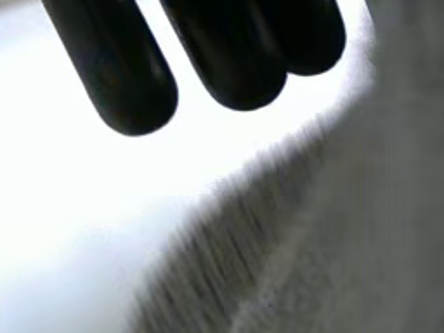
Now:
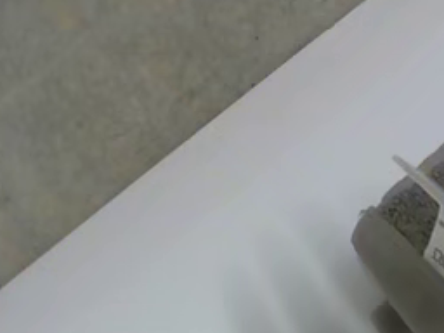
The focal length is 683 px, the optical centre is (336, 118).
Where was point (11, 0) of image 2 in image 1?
out of view
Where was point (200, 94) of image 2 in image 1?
out of view
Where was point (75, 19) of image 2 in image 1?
out of view
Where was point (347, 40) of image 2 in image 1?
[17, 21]
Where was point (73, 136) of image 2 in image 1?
out of view
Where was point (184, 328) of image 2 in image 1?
out of view
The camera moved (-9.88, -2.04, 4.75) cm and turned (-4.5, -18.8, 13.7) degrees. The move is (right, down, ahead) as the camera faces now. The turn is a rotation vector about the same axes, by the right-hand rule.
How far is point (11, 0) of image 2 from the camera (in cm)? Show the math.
Same point in image 1: out of view, so can't triangulate
Depth ≈ 53.0 cm
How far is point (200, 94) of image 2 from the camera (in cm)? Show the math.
Same point in image 1: out of view, so can't triangulate
Depth ≈ 59.7 cm
